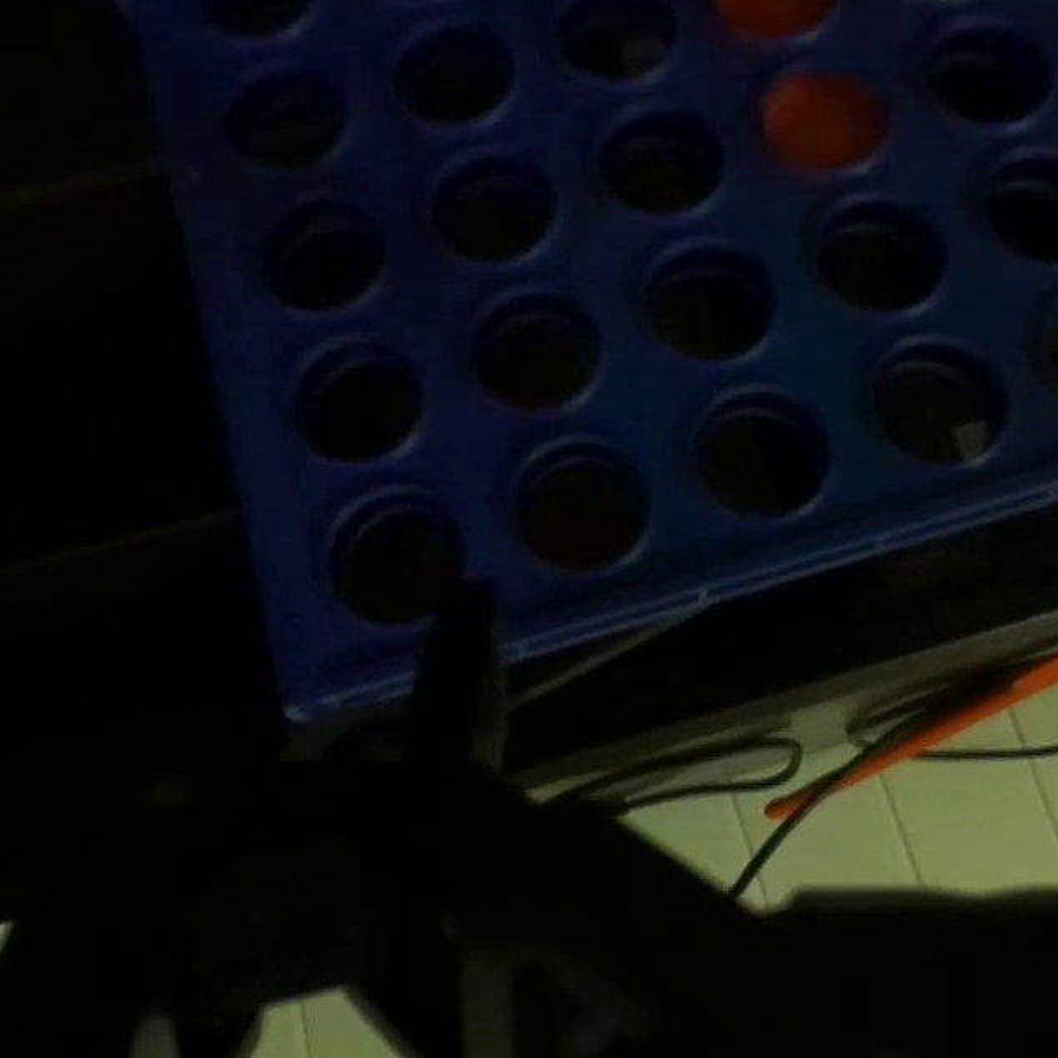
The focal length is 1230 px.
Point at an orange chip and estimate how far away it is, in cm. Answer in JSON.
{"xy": [824, 123], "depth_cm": 25.3}
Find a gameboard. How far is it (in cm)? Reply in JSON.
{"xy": [774, 211], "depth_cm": 24.4}
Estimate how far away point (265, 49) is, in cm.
25.6
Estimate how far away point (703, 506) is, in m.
0.23
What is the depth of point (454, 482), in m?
0.23
